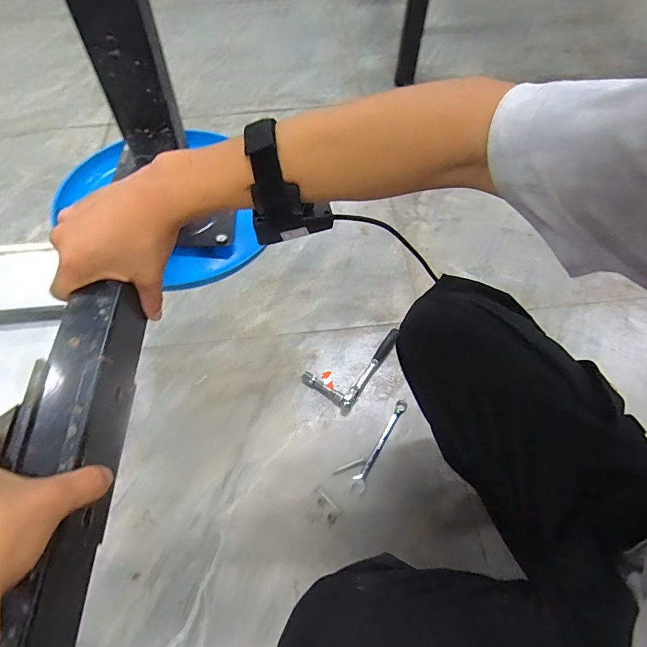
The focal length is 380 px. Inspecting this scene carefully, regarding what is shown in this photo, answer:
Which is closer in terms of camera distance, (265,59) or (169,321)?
(169,321)

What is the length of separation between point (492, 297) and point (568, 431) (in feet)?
0.506

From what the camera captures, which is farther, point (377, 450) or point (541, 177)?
point (377, 450)

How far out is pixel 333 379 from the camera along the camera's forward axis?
74.9 centimetres

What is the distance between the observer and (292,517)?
0.639 m

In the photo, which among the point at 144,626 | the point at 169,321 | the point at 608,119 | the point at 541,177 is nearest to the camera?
the point at 608,119

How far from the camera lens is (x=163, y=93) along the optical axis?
392 mm

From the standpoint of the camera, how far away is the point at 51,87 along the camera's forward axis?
1304 mm

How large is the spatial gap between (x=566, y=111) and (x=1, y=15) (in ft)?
7.096

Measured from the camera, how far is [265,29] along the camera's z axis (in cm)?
134.7

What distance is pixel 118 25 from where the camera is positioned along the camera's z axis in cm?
33.6

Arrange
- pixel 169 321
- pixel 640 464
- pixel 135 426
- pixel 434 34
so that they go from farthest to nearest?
1. pixel 434 34
2. pixel 169 321
3. pixel 135 426
4. pixel 640 464

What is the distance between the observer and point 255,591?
0.592 metres

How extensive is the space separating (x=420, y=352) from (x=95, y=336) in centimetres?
31.1

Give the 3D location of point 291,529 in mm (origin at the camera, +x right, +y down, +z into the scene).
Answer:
(-53, 341, 632)

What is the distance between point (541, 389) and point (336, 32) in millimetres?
1495

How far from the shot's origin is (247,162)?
0.868 ft

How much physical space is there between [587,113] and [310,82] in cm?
120.5

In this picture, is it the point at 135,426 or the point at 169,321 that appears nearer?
the point at 135,426

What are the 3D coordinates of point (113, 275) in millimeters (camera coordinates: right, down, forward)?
(-168, -38, 305)

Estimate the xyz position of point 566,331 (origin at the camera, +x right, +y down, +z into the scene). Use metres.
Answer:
(0.505, 0.016, 0.793)

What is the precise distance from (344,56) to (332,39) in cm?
8.1

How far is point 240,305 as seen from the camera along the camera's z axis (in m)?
0.830
